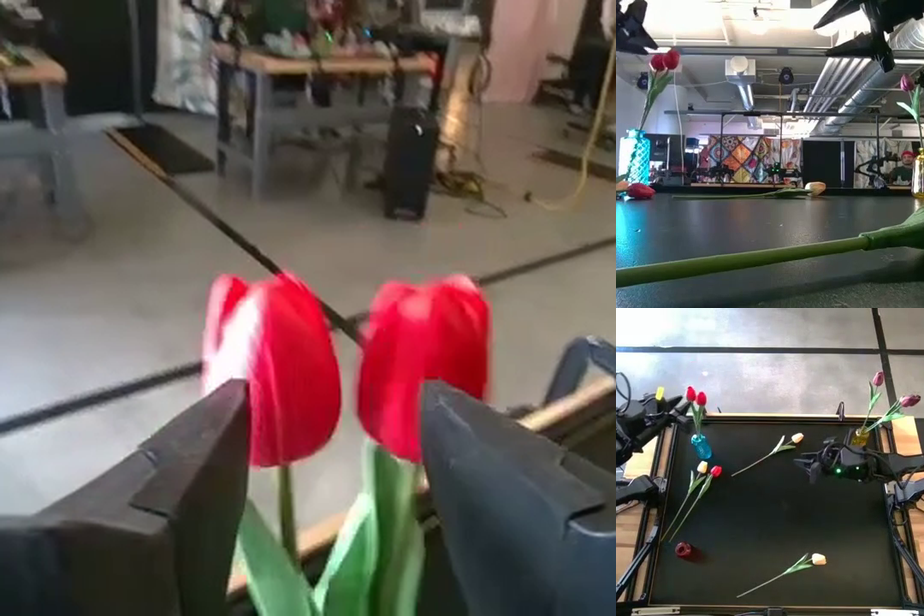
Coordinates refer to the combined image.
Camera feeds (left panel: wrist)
[INFO] fingertip plane to the red tulips at pixel <288, 370>: 2.6cm
[INFO] the red tulips at pixel <288, 370> left or right of hand: Left
